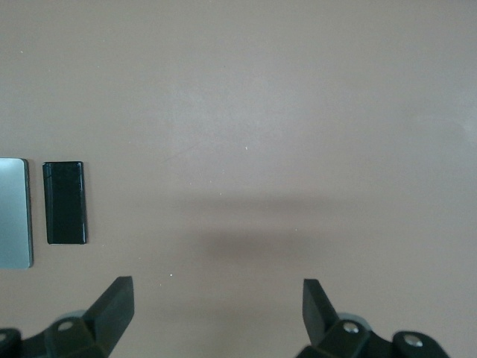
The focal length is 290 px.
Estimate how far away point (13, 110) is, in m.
0.525
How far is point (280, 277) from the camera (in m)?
0.556
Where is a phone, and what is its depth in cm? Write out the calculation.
Pixel: (63, 177)
Endpoints: (62, 161), (67, 243)
Apparent size = √((67 - 62)² + (243 - 161)²) = 82 px
Real size ≈ 15.5 cm
Depth = focal length × real size / apparent size = 290 × 15.5 / 82 = 54.8 cm
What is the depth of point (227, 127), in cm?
52.9
